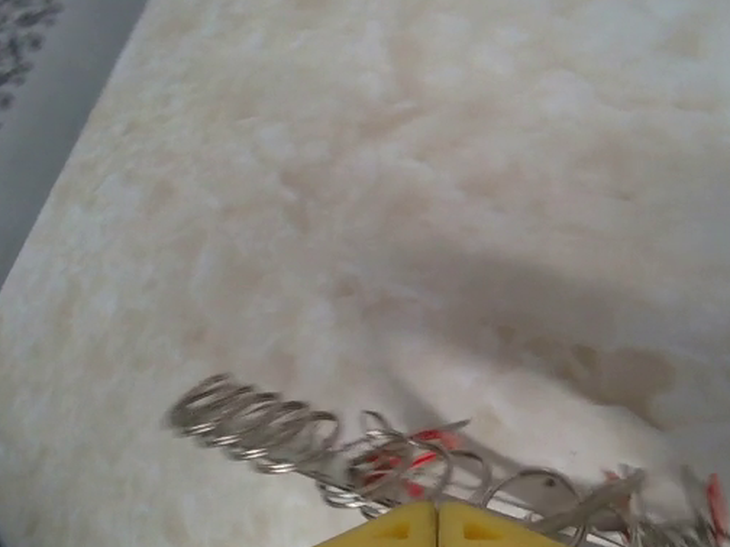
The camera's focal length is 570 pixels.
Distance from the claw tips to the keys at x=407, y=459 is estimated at 16.5 centimeters.
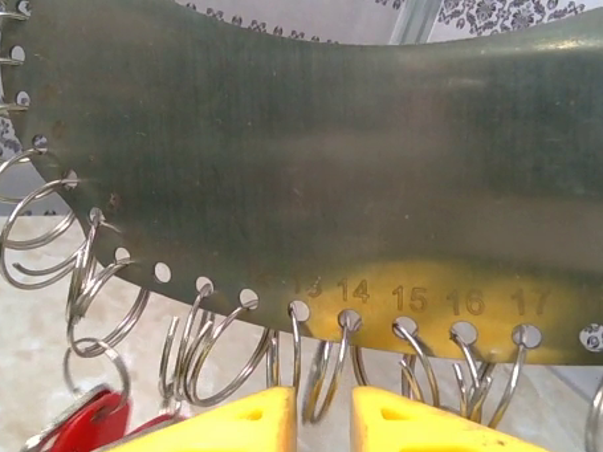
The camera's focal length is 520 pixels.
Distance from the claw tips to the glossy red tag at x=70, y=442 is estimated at 5.7 centimeters.
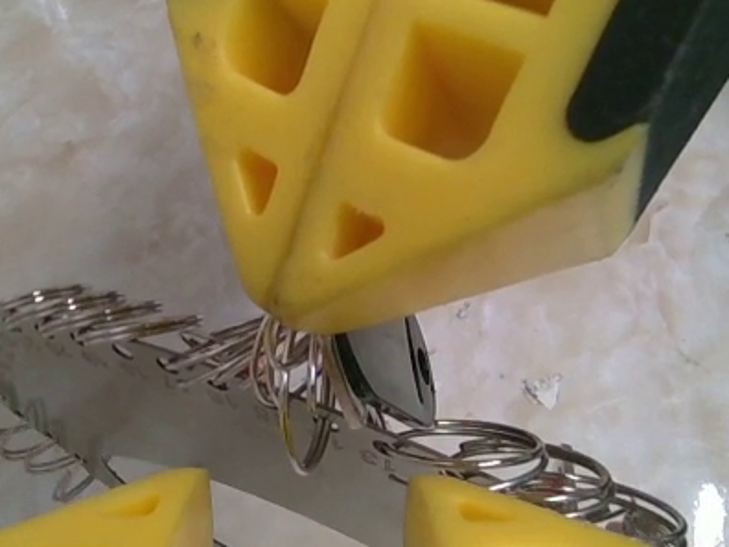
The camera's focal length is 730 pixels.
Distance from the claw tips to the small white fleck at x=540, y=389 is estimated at 20.9 centimeters.
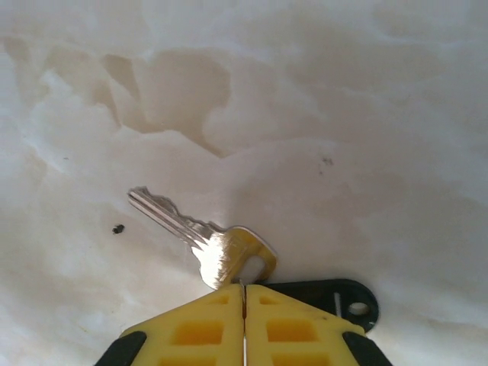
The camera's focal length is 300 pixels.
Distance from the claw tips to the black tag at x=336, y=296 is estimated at 2.8 centimeters.
